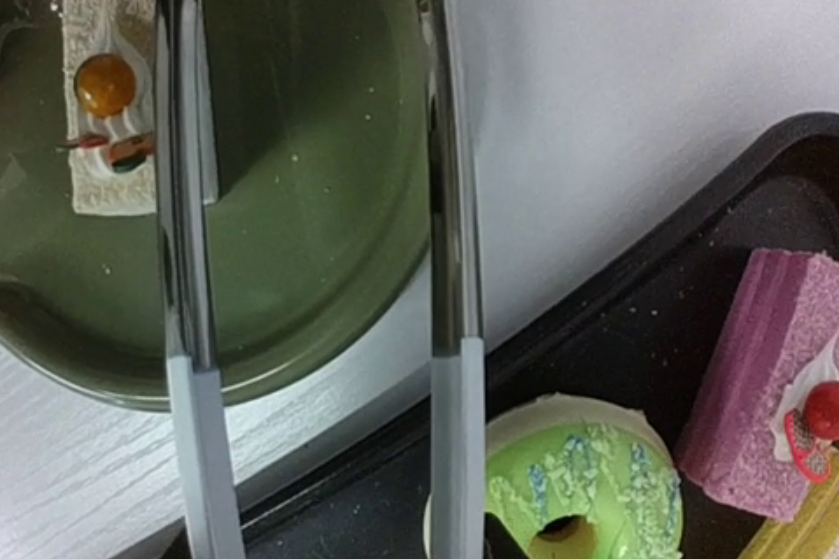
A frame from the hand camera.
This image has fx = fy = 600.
> Camera's-eye view: which sideways move, left or right, would risk hitting the green doughnut?
right
> If the green doughnut slid sideways at a constant speed, which way, left or right, would get it out of the photo sooner?
right
